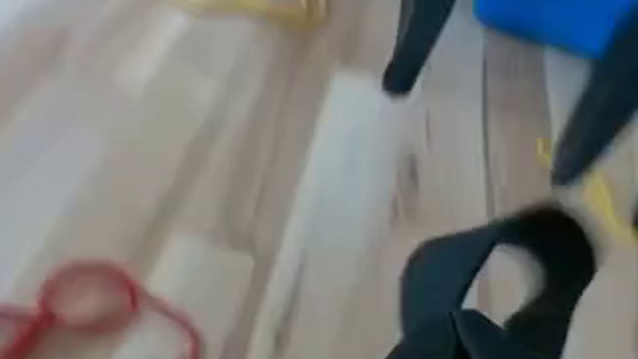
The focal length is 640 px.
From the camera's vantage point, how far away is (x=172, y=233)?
10.73 inches

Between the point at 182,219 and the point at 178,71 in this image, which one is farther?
the point at 178,71

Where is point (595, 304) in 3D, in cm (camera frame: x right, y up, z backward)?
(12.8, -5.8, -27.9)

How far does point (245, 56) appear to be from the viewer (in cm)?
36.9

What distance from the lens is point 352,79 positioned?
370 millimetres

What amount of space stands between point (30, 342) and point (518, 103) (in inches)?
11.32

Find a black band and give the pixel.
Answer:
[520,255]

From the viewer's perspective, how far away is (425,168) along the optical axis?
32.6 centimetres

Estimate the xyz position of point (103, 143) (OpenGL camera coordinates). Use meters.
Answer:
(-0.095, 0.016, -0.303)

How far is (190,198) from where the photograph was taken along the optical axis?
11.35 inches

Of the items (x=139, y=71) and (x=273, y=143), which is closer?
(x=273, y=143)

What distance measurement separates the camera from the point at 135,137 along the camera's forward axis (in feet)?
1.013

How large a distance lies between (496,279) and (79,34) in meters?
0.248

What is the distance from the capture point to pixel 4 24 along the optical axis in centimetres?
35.1

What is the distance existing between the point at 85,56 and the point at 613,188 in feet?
0.944

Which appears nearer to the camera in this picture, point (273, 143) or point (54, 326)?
point (54, 326)

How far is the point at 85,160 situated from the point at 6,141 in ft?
0.111

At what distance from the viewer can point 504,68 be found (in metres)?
0.407
